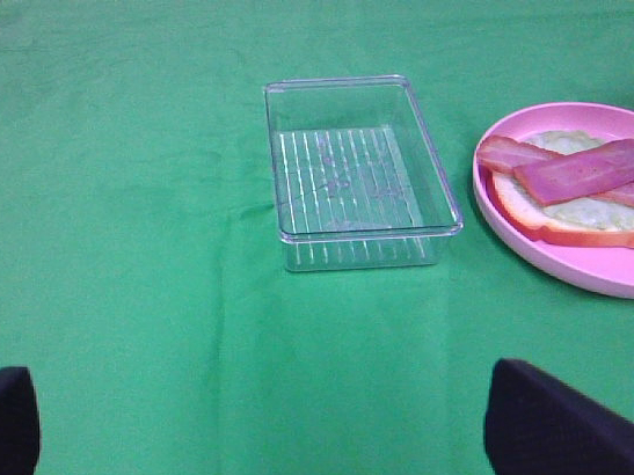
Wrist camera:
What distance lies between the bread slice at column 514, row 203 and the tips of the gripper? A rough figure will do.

40 cm

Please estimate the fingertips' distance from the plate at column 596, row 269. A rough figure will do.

41 cm

